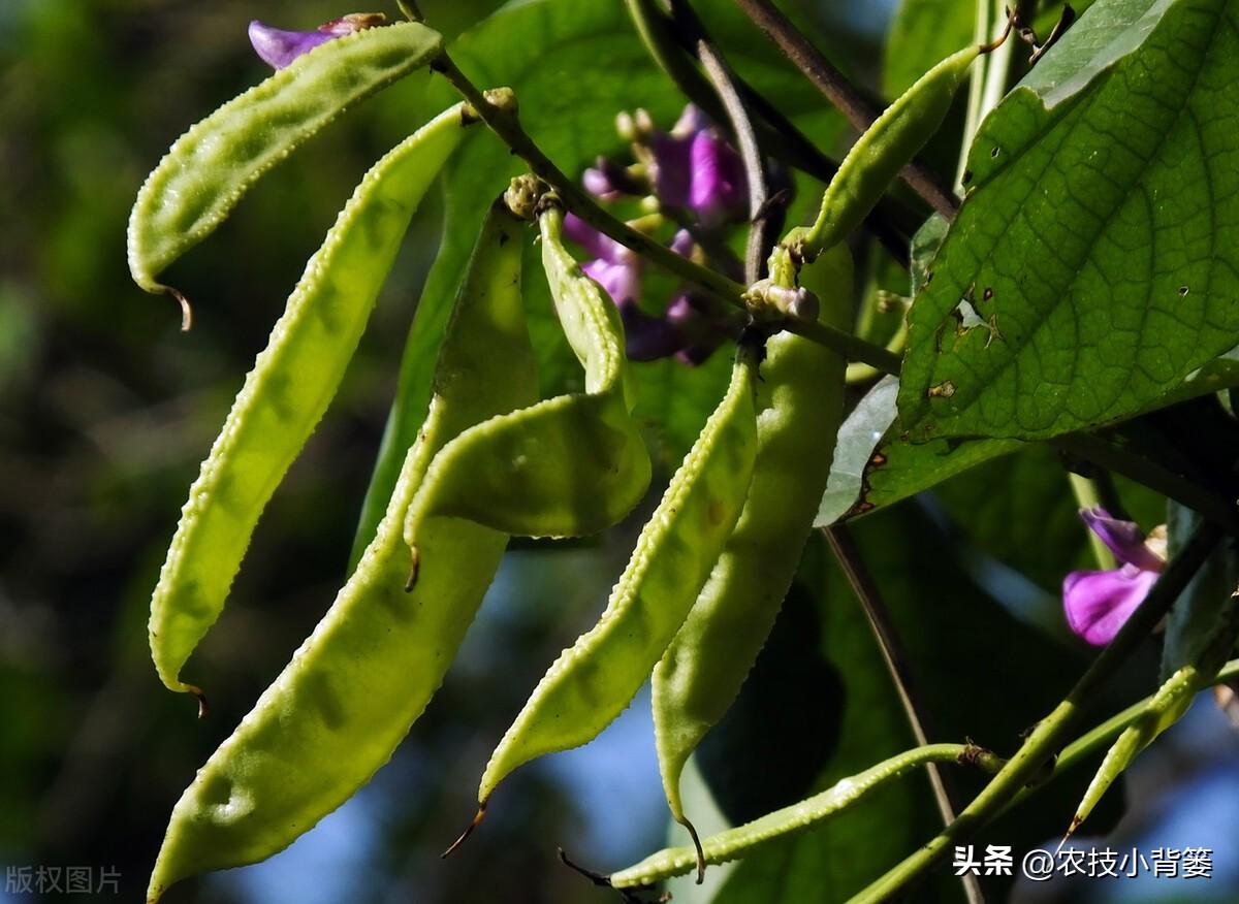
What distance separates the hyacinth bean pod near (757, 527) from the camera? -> Around 33.5 centimetres.
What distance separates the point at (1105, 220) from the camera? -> Around 33.2 centimetres.
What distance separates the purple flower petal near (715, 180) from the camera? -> Around 43.2 centimetres.
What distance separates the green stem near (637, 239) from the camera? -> Around 31.9 centimetres.
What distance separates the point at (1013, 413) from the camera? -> Around 33.5 centimetres.
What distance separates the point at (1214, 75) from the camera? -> Around 32.3 centimetres.
